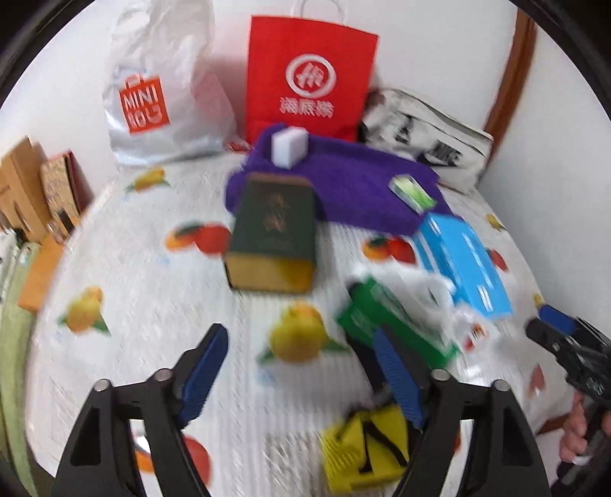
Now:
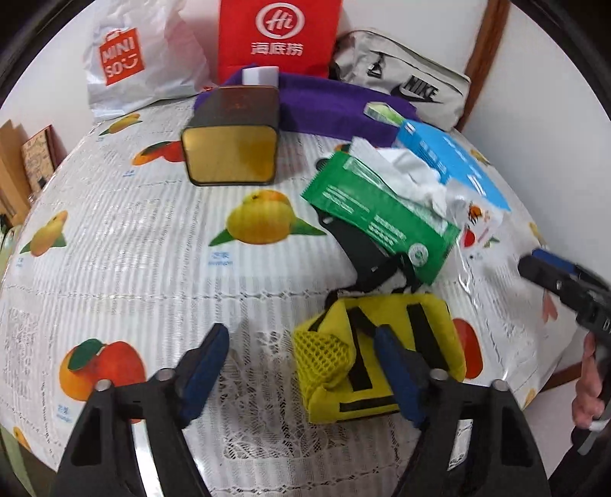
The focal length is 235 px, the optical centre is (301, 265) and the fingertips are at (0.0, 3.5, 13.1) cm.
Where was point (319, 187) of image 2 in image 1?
[350, 313]
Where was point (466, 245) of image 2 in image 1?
[466, 349]
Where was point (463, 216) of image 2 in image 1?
[466, 332]
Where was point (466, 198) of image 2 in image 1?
[471, 318]
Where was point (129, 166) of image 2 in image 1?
[163, 248]
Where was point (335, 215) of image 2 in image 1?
[360, 338]
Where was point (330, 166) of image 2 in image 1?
[361, 293]
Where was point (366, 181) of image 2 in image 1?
[390, 310]
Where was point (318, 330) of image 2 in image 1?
[341, 440]
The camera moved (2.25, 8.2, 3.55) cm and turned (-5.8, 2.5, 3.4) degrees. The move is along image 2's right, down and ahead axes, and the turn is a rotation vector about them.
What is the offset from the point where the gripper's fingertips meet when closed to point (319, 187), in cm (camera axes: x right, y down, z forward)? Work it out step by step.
Match in image 1: (350, 313)
Lens distortion: small
Without the rotation = (350, 313) rotated by (5.8, -2.5, -3.4) degrees = (341, 286)
Disparity in y = 286 − 187 = 99 px
Pixels from centre = 286 − 265 = 21 px
Depth = (focal length × move down − pixels from centre × move ahead) ÷ disparity = (235 × 8.2 − 21 × 3.55) ÷ 99 = (1927 − 74.55) ÷ 99 = 1852.45 ÷ 99 = 18.7 cm
Right of the camera ≈ 1.5 cm
Down from the camera ≈ -6.4 cm
Offset = (right, down, depth) − fingertips = (1.5, -6.4, 18.7) − (0.0, 3.5, 13.1) = (1.5, -9.9, 5.6) cm
Would the fingertips close on that exact spot? no
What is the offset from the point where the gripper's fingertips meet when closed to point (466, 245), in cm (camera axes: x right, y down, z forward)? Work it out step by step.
Match in image 1: (466, 349)
Lens distortion: too large to triangulate
Depth by eye ≈ 17.6 cm
Right of the camera ≈ 15.0 cm
Down from the camera ≈ -1.8 cm
Offset = (right, down, depth) − fingertips = (15.0, -1.8, 17.6) − (0.0, 3.5, 13.1) = (15.0, -5.3, 4.5) cm
Would the fingertips close on that exact spot? no
